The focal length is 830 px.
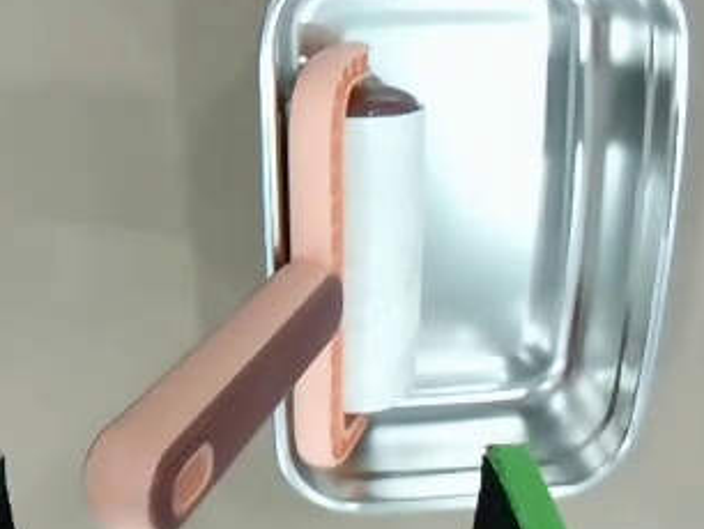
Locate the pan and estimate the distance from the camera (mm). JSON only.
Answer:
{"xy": [479, 217], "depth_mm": 304}

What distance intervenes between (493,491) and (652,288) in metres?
0.155

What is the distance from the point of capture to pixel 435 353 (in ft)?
1.055

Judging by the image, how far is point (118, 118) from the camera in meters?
0.275

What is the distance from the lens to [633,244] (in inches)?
10.75

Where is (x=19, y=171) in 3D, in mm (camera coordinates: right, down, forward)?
(-117, -33, 278)

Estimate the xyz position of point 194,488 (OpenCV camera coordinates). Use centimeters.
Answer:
(-3.0, 4.5, 16.0)

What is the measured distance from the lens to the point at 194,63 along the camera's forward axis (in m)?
0.272

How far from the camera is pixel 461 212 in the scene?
0.302m

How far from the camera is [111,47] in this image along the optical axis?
10.47 inches

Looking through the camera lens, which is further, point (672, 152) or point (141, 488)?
point (672, 152)

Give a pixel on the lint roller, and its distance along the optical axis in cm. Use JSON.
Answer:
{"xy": [304, 297], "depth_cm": 21.9}

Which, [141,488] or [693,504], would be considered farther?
[693,504]

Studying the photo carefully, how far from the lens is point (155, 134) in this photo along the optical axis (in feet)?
0.916

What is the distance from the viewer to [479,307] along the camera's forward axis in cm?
31.7

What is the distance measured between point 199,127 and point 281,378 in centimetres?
11.4

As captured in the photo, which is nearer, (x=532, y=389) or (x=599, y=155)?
(x=599, y=155)

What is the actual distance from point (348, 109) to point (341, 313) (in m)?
0.059

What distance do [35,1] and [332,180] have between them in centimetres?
12.1
